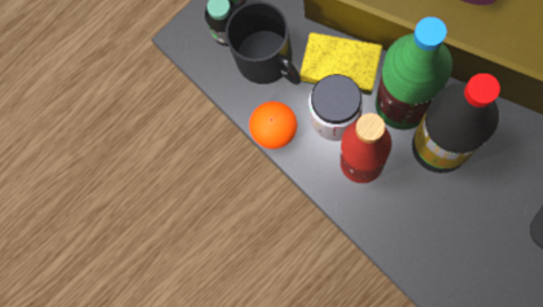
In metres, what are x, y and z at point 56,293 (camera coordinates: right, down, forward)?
(-0.503, 0.328, 1.732)

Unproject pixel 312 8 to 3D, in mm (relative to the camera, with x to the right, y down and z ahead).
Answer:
(57, -201, 1051)

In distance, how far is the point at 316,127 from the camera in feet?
3.38

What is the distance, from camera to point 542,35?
1.07 metres

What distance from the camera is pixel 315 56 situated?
3.481 ft

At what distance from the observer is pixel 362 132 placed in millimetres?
834

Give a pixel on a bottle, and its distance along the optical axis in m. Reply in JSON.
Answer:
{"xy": [414, 75], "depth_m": 0.854}

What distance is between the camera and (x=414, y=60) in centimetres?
83.4

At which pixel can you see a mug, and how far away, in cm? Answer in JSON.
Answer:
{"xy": [259, 40], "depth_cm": 110.0}

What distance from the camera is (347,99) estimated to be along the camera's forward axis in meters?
0.96

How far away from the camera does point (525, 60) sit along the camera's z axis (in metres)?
1.07

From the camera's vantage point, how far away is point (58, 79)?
71.92 inches
